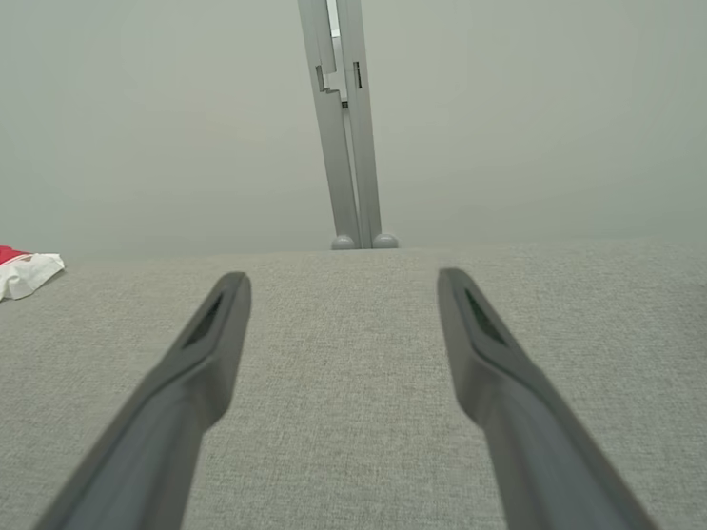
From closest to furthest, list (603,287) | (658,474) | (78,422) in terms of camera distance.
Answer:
(658,474) < (78,422) < (603,287)

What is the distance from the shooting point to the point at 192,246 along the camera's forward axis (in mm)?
818

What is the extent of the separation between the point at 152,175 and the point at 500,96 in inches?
21.70

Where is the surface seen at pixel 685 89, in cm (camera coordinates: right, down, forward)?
(41.2, -21.7, 58.5)

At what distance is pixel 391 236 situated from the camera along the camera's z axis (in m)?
0.755

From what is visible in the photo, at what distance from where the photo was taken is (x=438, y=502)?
0.696 feet

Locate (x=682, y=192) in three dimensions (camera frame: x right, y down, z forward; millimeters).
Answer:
(446, -98, 649)

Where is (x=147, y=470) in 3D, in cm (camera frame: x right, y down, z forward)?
(-2.8, 2.8, 6.3)

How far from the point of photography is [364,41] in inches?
24.13

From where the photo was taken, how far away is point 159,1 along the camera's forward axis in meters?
0.620

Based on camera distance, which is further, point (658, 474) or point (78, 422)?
point (78, 422)

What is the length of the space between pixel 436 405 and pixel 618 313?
14.8 centimetres

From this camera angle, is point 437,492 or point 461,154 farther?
point 461,154

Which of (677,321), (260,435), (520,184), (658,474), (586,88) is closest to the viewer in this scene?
(658,474)

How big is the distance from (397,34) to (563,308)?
1.445ft

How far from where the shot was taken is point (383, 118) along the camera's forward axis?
66.1 centimetres

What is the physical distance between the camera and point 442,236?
0.740 meters

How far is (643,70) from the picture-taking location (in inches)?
22.94

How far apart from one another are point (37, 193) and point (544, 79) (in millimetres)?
854

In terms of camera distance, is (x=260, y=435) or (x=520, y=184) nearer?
(x=260, y=435)

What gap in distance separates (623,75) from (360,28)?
337 millimetres

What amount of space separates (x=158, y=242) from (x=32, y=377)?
537 millimetres

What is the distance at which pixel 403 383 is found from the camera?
0.903ft
